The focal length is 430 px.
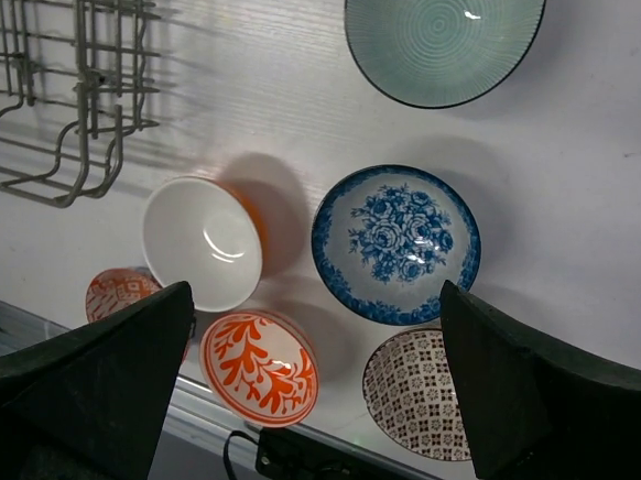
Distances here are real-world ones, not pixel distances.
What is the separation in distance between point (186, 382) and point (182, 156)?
0.850 feet

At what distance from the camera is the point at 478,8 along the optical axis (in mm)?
283

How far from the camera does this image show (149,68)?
0.383m

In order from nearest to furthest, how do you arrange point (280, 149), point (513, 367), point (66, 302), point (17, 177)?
point (513, 367) → point (280, 149) → point (17, 177) → point (66, 302)

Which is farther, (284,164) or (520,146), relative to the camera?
(284,164)

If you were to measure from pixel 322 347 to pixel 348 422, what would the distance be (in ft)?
0.287

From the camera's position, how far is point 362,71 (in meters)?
0.270

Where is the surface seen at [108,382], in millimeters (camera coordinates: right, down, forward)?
(-47, 31, 95)

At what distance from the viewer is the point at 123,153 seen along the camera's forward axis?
424 millimetres

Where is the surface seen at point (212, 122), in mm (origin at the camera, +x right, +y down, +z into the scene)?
(-95, -103, 381)

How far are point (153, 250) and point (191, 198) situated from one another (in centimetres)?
5.6

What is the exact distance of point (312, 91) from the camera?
34.3 centimetres

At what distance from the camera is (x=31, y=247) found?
515 millimetres

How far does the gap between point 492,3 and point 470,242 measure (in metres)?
0.158

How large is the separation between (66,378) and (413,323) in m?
0.268

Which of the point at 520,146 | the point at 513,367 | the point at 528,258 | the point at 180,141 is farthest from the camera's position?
the point at 180,141

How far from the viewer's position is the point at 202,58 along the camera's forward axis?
1.198 ft

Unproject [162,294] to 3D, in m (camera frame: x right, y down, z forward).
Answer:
(-0.047, 0.016, 0.128)

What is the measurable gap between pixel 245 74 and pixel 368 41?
0.411 ft

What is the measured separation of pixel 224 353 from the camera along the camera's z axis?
0.409 metres

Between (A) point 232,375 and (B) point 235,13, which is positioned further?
(A) point 232,375

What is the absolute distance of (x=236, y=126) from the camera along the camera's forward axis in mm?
374
